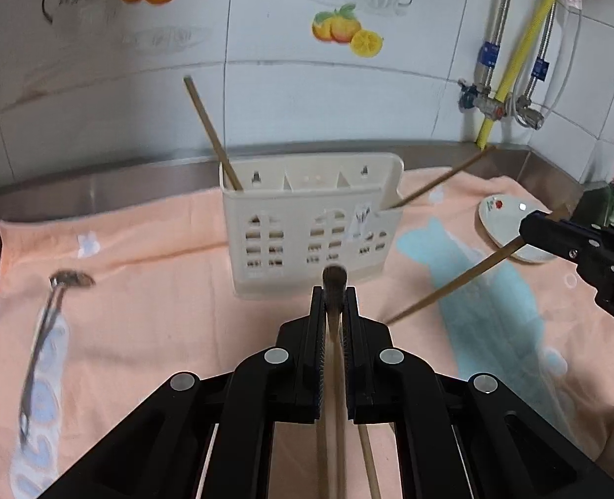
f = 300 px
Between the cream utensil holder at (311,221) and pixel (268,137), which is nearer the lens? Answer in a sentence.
Between the cream utensil holder at (311,221) and pixel (268,137), the nearer to the camera turns out to be the cream utensil holder at (311,221).
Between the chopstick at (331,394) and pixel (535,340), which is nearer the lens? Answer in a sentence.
Between the chopstick at (331,394) and pixel (535,340), the nearer to the camera turns out to be the chopstick at (331,394).
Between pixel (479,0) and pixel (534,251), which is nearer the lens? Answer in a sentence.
Between pixel (479,0) and pixel (534,251), the nearer to the camera turns out to be pixel (479,0).
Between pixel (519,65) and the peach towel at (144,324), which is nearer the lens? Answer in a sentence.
Between pixel (519,65) and the peach towel at (144,324), the nearer to the camera turns out to be the peach towel at (144,324).
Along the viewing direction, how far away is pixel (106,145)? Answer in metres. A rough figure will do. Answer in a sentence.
Pixel (106,145) has a depth from the camera of 0.30 metres.
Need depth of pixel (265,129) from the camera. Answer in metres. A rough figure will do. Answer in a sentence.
Pixel (265,129) has a depth from the camera of 0.37 metres.
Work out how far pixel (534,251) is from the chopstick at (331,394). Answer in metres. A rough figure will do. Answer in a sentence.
Pixel (534,251) and the chopstick at (331,394) are 0.42 metres apart.
